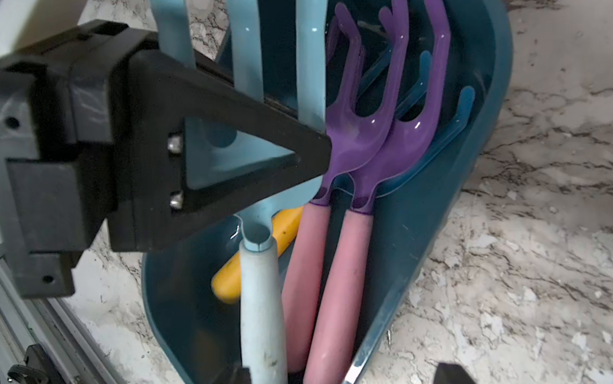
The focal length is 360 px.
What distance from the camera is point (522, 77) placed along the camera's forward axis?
18.4cm

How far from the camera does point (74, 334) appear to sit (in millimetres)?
431

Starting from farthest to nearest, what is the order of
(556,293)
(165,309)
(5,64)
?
(165,309) > (556,293) > (5,64)

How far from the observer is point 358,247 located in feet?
0.67

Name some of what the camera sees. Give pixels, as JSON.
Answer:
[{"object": "rake", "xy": [261, 310]}, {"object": "storage box", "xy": [484, 58]}, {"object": "yellow handle", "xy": [287, 222]}]

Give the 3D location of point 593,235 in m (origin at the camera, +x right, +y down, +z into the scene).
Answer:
(0.136, 0.019, 0.162)

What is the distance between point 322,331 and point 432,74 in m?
0.14

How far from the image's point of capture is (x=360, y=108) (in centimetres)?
23.3

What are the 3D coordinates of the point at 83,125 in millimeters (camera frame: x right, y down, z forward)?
(-61, -17, 104)

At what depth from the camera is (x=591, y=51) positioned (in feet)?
0.55

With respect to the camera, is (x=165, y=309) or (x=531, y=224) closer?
(x=531, y=224)

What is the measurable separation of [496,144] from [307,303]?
136 millimetres

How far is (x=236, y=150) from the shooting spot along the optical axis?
0.14 m

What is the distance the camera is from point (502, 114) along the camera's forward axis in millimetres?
188

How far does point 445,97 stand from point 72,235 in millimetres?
179

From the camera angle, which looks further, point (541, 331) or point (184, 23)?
point (541, 331)

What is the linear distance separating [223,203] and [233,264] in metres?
0.14

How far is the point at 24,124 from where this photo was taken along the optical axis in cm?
9.7
